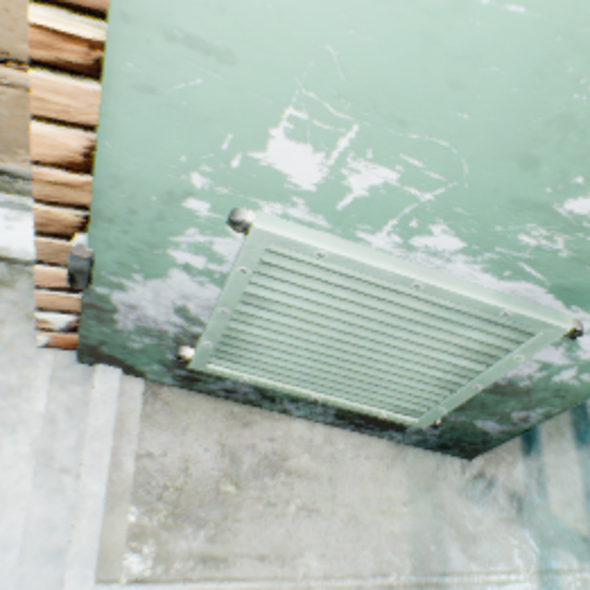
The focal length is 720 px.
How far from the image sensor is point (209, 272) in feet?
4.47

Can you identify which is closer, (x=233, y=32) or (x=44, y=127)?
(x=233, y=32)

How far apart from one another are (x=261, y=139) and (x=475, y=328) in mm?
556

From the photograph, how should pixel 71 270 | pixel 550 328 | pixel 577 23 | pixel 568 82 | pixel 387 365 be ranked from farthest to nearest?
pixel 387 365 > pixel 71 270 > pixel 550 328 > pixel 568 82 > pixel 577 23

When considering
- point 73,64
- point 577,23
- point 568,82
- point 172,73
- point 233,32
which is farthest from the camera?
point 73,64

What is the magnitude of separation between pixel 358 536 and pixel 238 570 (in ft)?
1.02

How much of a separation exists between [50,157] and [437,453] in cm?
132

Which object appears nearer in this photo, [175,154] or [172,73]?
[172,73]

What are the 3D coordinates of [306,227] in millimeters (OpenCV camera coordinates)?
(26, -109, 1171)

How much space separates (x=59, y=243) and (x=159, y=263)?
0.19m

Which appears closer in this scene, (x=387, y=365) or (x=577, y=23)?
(x=577, y=23)

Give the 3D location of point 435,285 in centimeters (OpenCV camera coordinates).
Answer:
(24, -2, 119)

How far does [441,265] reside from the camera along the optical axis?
46.8 inches

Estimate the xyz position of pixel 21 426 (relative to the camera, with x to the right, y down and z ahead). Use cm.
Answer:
(-60, 30, 178)

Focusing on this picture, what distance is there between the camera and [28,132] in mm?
1621

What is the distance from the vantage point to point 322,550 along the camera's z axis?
183 centimetres

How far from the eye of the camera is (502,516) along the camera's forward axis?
6.52ft

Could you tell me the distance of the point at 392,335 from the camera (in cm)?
140

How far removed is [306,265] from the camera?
4.10ft

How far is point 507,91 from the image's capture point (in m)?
0.84

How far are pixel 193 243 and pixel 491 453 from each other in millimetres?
1216

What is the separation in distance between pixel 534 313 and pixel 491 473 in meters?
0.96

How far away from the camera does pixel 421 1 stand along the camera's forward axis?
758 millimetres
